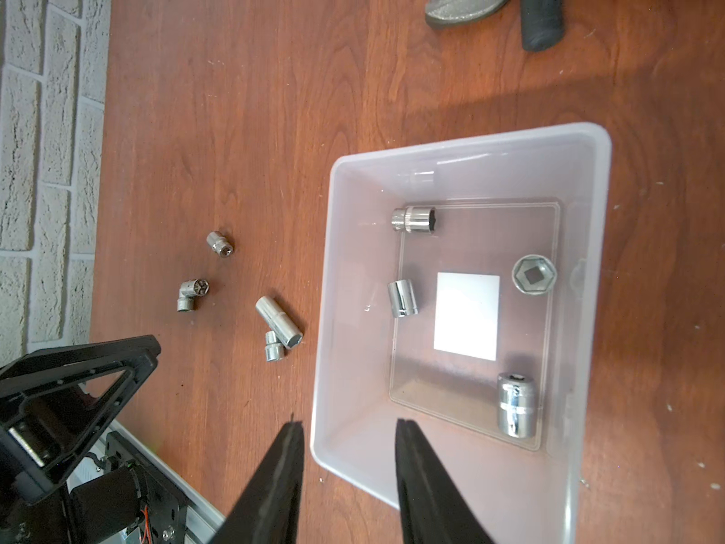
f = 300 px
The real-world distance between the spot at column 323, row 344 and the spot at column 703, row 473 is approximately 17.4 cm.
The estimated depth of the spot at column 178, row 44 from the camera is 39.1 cm.
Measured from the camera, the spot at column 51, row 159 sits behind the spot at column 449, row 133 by 32.6 cm.
